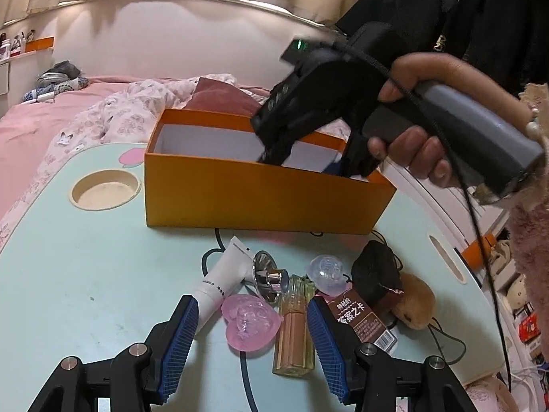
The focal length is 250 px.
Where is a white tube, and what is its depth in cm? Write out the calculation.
Location: (233, 266)
Edges: (205, 276), (230, 294)
Apparent span = √((230 − 205)² + (294 − 276)²) = 31 px
Real span ≈ 1.9 cm
Distance = focal length × real span / apparent span = 250 × 1.9 / 31 = 15.3 cm
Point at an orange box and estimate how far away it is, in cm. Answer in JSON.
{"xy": [204, 178], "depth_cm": 17.3}
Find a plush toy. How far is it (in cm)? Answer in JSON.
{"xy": [415, 309], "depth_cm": 16.2}
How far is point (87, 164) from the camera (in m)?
0.235
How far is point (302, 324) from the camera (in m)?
0.142
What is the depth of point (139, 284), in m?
0.150
